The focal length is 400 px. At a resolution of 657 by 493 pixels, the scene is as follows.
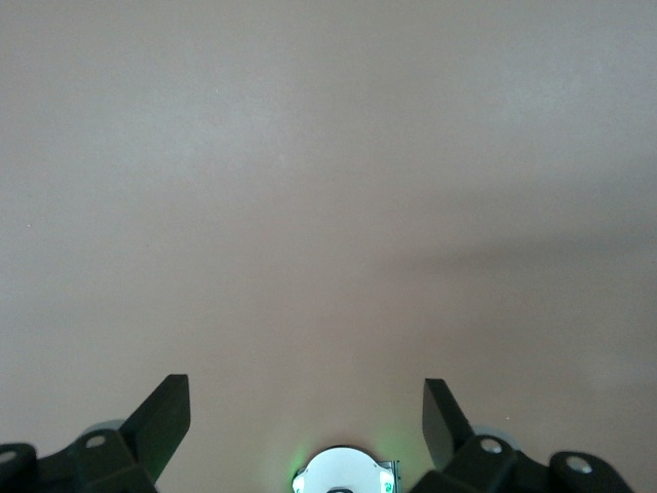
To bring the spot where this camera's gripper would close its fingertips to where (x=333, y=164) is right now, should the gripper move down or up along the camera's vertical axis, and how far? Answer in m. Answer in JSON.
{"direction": "up", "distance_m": 0.194}

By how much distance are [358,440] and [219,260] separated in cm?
41.0

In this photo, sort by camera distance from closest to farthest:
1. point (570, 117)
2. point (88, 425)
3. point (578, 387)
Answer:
point (570, 117), point (578, 387), point (88, 425)

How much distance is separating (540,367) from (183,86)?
738 mm

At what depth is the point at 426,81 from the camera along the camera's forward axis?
0.581 meters

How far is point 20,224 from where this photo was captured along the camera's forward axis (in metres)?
0.646

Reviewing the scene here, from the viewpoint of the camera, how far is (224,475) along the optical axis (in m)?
0.749

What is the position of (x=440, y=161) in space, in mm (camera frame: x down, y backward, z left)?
(-136, -607, -167)

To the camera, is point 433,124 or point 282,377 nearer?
point 433,124

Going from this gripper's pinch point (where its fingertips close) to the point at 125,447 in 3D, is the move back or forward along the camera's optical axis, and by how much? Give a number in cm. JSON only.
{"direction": "back", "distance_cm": 6.1}

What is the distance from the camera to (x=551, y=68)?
1.877 feet

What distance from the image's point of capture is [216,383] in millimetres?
704

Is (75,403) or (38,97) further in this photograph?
(75,403)

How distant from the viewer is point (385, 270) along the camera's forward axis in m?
0.648

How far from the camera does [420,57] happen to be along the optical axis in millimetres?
574

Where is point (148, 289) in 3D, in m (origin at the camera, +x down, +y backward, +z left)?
(0.064, -0.667, 0.309)

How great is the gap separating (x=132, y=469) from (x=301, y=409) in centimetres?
66.8

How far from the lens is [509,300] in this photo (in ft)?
2.146

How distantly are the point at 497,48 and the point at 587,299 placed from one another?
1.383 feet

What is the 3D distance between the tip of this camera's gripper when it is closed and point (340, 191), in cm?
48.3

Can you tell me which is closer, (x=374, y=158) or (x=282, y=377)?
(x=374, y=158)

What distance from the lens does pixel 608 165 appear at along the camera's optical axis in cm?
60.1

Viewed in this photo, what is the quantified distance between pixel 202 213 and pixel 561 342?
0.633 m

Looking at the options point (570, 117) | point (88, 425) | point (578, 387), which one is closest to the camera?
point (570, 117)

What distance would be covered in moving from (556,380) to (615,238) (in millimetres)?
258

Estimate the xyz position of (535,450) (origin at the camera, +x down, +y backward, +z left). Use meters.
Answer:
(0.363, -0.717, -0.370)

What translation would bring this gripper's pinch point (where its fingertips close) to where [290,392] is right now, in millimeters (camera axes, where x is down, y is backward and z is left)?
(189, -540, 64)
